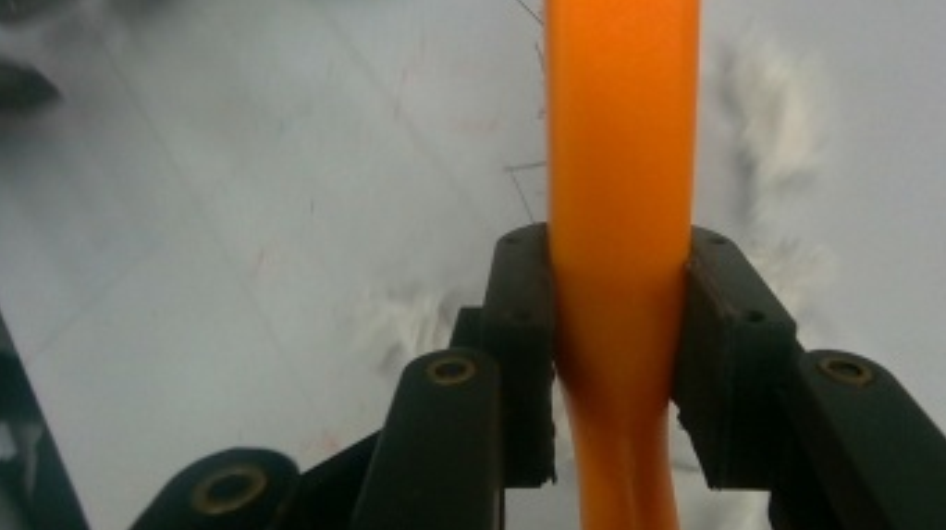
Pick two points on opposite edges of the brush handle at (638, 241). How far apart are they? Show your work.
Real size ≈ 2.1 cm
Opposite edges: (547, 241), (689, 241)
Apparent size = 689 − 547 = 142 px
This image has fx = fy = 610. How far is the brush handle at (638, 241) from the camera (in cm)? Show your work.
Distance = focal length × real size / apparent size = 610 × 2.1 / 142 = 9.0 cm
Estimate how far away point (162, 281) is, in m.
0.250
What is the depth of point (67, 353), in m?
0.254
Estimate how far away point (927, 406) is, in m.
0.173
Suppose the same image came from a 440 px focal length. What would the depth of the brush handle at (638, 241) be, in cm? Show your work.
Distance = focal length × real size / apparent size = 440 × 2.1 / 142 = 6.5 cm
